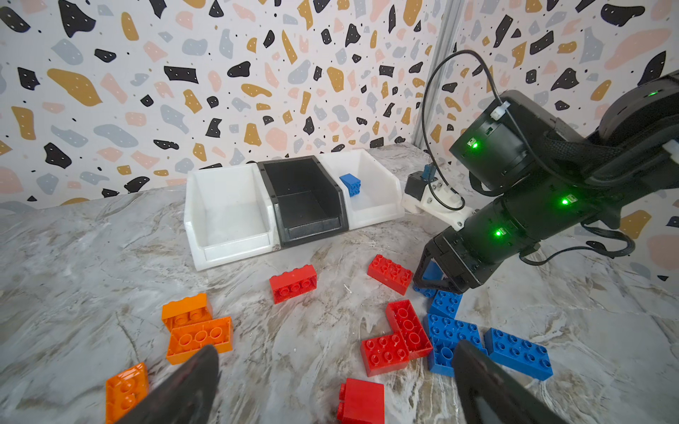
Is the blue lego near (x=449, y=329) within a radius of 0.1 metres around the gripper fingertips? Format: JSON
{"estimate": false}
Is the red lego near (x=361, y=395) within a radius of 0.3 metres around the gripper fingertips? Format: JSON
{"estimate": true}
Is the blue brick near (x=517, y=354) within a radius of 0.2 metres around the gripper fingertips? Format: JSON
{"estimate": false}
